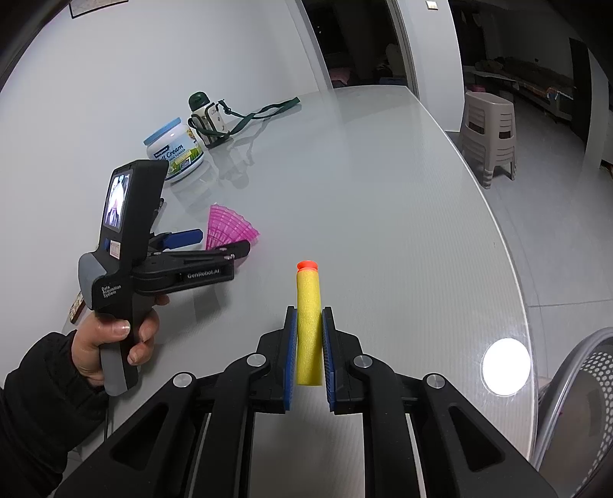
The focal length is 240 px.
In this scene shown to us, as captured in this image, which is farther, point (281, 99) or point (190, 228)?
point (281, 99)

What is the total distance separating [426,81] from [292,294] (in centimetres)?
212.0

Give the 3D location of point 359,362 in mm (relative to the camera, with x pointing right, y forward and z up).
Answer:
(18, 76, -36)

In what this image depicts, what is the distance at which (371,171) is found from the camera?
0.975 ft

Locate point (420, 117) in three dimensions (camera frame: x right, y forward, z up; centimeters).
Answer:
(24.0, 39.1, 30.8)

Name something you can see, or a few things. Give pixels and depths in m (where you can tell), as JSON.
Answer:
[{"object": "perforated grey bin", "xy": [575, 406]}, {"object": "yellow foam dart", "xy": [308, 321], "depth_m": 0.114}]

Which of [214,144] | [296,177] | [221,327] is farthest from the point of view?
[214,144]

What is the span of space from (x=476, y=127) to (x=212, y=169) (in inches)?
59.33

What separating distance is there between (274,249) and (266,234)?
0.103 feet

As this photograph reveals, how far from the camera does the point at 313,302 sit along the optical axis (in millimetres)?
121

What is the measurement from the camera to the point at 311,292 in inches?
4.92

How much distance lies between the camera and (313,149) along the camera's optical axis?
392 millimetres

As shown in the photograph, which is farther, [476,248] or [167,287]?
[476,248]

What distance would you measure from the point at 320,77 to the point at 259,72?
659mm

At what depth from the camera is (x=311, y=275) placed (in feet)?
0.435

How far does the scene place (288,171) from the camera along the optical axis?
1.190ft

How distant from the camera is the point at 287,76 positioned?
153.9 centimetres

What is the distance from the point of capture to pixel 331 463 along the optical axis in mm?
112
